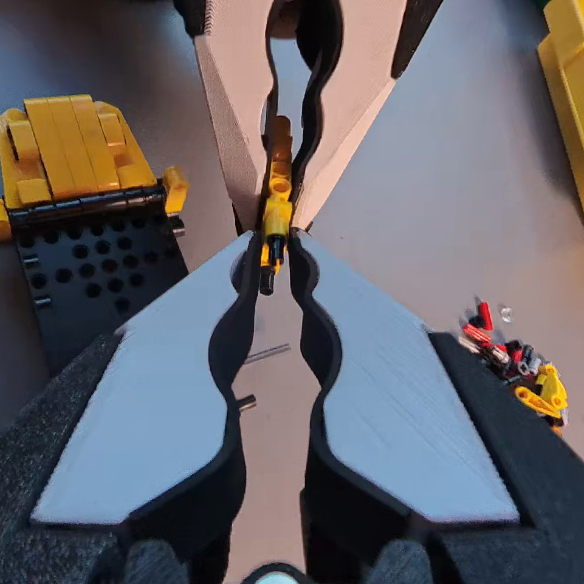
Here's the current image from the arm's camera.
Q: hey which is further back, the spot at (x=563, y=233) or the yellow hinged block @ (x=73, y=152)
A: The spot at (x=563, y=233) is the farther one.
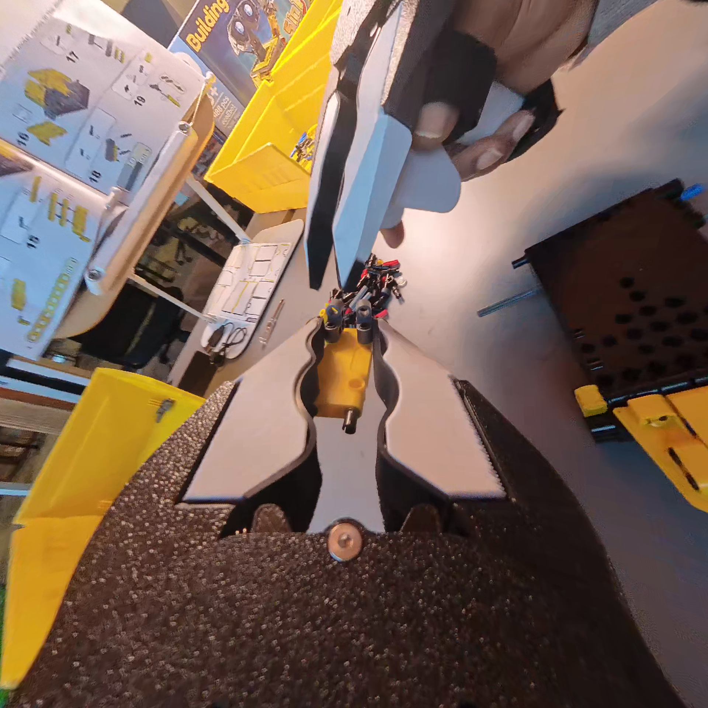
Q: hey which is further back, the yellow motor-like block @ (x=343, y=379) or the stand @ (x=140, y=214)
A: The stand is the farther one.
